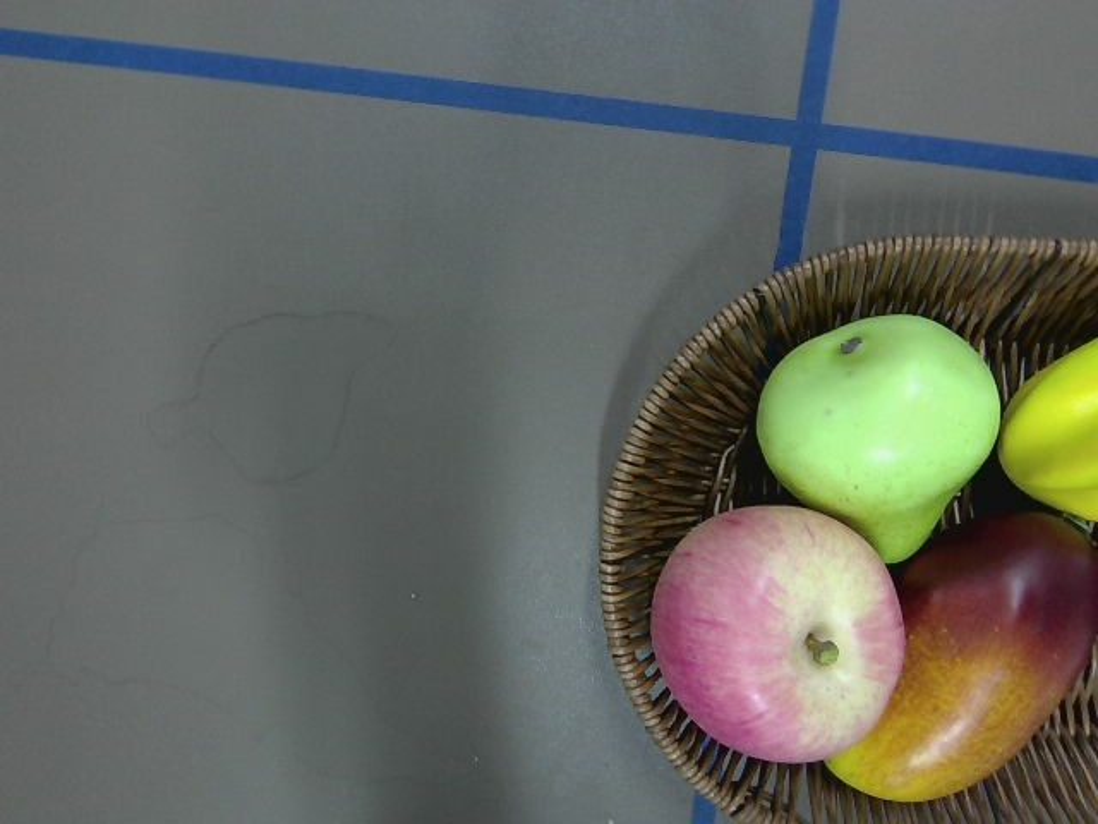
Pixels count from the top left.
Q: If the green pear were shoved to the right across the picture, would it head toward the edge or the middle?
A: the edge
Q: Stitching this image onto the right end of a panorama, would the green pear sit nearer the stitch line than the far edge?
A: no
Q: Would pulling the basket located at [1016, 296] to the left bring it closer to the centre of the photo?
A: yes
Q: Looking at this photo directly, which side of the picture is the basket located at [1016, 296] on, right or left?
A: right
